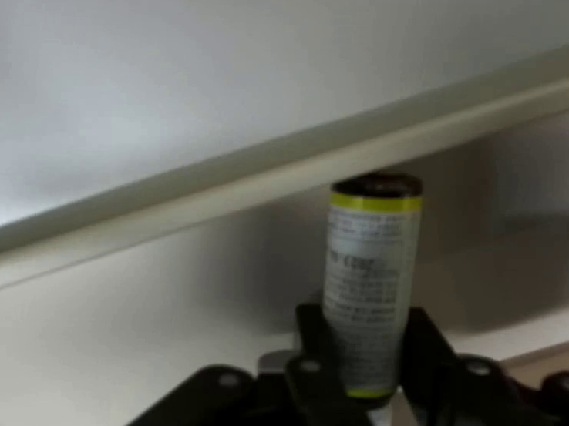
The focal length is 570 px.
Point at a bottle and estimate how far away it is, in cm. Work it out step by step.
Location: (370, 261)
Edges: (324, 281), (411, 290)
Size in the image = √((411 − 324)² + (290 − 281)²) = 87 px
Real size ≈ 2.3 cm
Distance from the camera = focal length × real size / size in the image = 570 × 2.3 / 87 = 15.1 cm
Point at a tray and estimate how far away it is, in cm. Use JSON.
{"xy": [197, 202], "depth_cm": 14.5}
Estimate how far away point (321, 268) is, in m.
0.17
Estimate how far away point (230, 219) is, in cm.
16.5
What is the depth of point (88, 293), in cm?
16.7
